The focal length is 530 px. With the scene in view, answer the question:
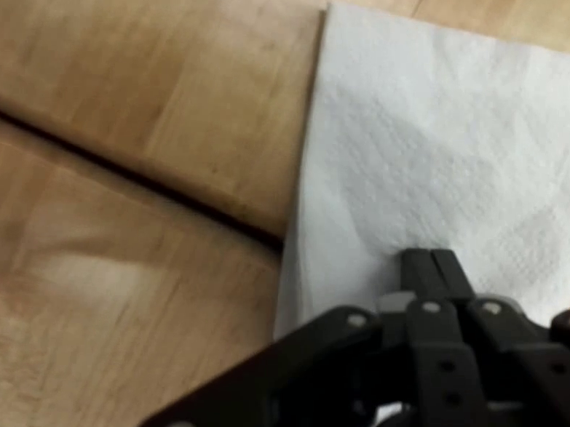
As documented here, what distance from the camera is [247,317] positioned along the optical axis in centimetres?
16.3

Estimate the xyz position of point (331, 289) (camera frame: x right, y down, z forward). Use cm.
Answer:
(1.4, 2.3, 16.0)

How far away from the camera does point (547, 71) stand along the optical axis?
162 millimetres

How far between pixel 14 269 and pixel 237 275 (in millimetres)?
59

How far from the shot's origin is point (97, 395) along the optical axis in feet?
0.525

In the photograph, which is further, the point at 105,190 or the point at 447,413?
the point at 105,190

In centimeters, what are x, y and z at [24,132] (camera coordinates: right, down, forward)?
(-6.8, -2.1, 14.9)

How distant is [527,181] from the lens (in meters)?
0.162

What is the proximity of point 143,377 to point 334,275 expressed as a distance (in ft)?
0.210

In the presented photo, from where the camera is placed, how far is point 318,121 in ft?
0.510

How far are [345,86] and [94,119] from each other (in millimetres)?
69

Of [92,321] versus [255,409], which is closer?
[255,409]

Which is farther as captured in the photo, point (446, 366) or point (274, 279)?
point (274, 279)

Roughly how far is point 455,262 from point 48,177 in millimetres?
114

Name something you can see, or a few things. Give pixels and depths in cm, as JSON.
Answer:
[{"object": "wooden table", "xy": [89, 319], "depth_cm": 15.7}, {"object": "white folded tissue", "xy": [452, 137], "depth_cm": 15.8}]

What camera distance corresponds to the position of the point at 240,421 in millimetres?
89

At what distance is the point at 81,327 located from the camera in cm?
15.6

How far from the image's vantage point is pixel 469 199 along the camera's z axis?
160 mm
